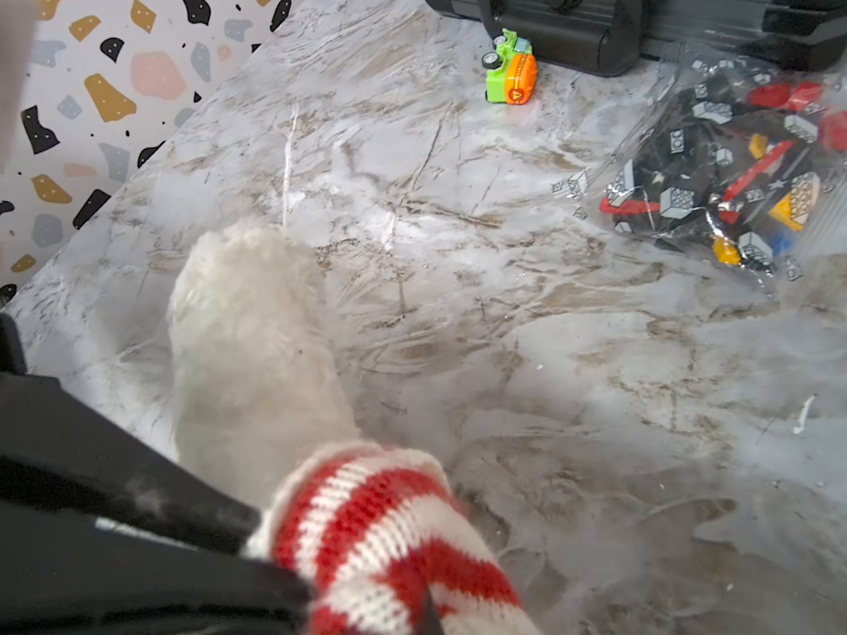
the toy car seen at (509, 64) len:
57 millimetres.
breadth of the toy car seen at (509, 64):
36 millimetres.
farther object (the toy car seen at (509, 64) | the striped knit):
The toy car.
